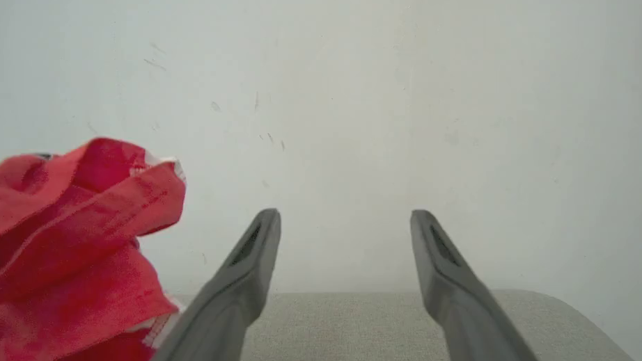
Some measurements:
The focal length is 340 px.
* **the point at (509, 100) depth (millimetres):** 479
* **distance camera to the point at (314, 23) (millimetres):** 475
* **range to the point at (228, 215) (millimetres):** 573
* **sensor-to-point at (574, 4) distance (millimetres):** 435
* **distance from camera to the point at (429, 90) (millimetres):** 487
* **range to the point at (549, 40) (millimetres):** 451
* **measured depth of the point at (236, 57) (millimetres):** 498
